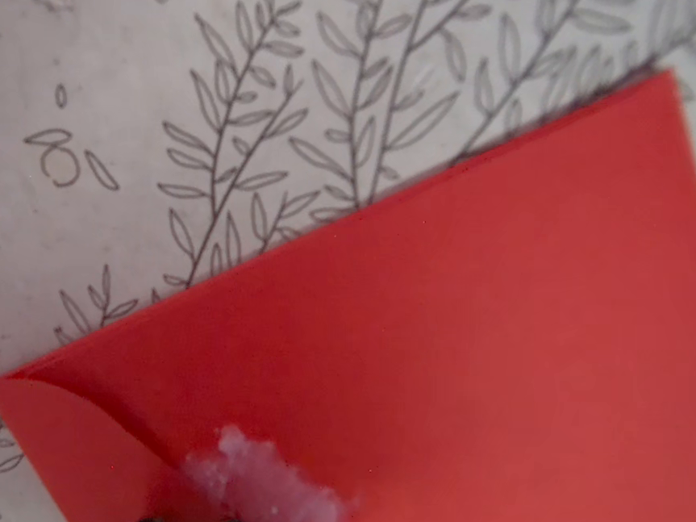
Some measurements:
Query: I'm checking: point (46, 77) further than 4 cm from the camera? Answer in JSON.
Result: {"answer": true}
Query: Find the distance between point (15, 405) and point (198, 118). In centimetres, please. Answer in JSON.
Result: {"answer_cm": 5.5}
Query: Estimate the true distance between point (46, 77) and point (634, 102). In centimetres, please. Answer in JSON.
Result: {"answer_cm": 7.4}
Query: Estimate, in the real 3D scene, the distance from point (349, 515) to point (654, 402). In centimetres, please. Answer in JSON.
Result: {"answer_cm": 4.6}
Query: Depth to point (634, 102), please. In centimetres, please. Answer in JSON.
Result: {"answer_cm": 7.4}
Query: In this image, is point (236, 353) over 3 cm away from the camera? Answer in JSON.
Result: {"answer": true}
